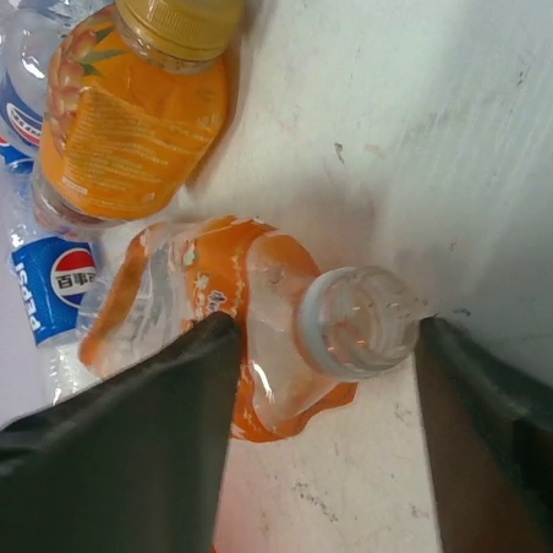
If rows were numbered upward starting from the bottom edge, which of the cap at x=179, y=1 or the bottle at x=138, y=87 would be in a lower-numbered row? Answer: the bottle
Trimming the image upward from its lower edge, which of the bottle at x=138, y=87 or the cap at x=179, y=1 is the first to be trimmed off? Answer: the bottle
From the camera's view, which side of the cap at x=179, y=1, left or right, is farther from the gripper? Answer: left
